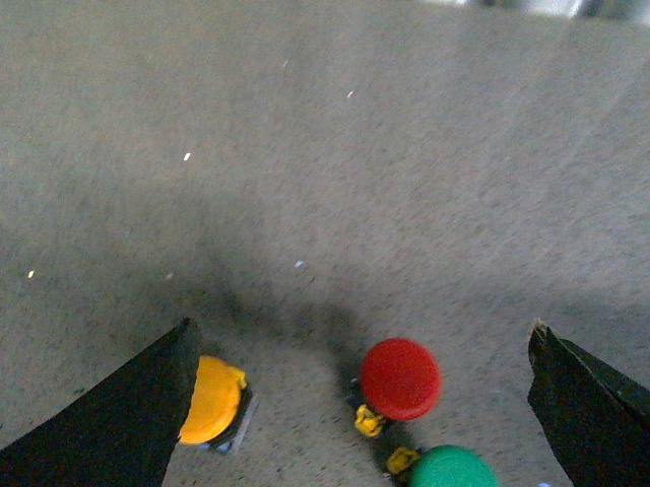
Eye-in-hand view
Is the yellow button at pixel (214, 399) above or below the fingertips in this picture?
below
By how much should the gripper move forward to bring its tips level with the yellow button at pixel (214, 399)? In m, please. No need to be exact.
0.05
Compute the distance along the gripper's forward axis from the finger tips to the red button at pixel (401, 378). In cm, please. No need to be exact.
6
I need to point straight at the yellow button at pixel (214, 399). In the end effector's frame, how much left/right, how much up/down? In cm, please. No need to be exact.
6 left; 8 down
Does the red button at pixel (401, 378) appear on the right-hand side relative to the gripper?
yes
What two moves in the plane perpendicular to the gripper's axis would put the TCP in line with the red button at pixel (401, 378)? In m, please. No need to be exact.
0.03 right; 0.08 down
